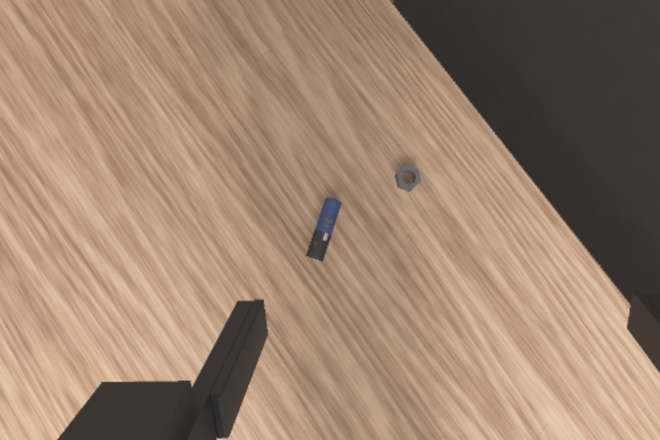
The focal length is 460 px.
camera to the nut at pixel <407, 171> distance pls about 39.3 centimetres
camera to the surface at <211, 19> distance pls about 40.7 centimetres
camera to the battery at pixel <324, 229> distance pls about 36.2 centimetres
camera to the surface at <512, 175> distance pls about 41.3 centimetres
